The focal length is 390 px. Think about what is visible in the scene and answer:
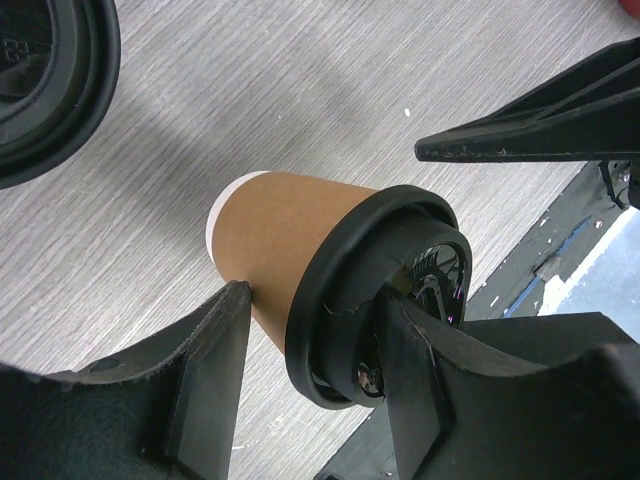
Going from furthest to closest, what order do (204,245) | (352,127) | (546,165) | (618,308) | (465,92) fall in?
(618,308) → (546,165) → (465,92) → (352,127) → (204,245)

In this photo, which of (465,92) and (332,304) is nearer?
(332,304)

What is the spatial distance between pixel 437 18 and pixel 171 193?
20.9 cm

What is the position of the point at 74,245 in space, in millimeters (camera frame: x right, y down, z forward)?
(-130, 2, 205)

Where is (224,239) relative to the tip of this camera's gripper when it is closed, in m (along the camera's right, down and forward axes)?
(-0.039, -0.019, 0.022)

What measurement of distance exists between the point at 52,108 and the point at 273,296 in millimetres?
83

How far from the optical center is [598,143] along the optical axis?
0.333ft

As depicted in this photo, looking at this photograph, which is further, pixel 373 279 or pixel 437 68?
pixel 437 68

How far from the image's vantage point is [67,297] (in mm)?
211

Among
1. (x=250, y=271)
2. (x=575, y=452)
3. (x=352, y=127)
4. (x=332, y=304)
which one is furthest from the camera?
(x=352, y=127)

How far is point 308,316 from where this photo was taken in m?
0.121

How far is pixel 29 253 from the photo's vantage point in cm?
19.6

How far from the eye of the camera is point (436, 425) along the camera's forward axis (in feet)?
0.245

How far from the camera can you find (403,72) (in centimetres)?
26.4

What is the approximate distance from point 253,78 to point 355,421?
0.295 metres

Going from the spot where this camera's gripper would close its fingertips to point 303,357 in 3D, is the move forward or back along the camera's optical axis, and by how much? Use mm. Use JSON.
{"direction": "back", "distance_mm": 24}

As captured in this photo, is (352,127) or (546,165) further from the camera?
(546,165)

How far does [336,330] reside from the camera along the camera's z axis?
12.3cm

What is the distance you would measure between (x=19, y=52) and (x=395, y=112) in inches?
8.72

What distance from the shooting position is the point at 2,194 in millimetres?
184

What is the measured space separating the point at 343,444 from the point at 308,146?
0.268 m

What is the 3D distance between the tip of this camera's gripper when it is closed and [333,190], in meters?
0.039

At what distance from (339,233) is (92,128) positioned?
0.259 feet

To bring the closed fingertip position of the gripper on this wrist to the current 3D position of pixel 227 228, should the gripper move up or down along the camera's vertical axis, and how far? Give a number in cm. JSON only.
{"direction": "up", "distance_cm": 2.4}

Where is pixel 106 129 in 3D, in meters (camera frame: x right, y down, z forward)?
(-0.108, -0.056, 0.195)

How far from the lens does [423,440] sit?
8.4 cm

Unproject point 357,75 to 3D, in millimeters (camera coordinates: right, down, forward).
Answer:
(23, -106, 249)
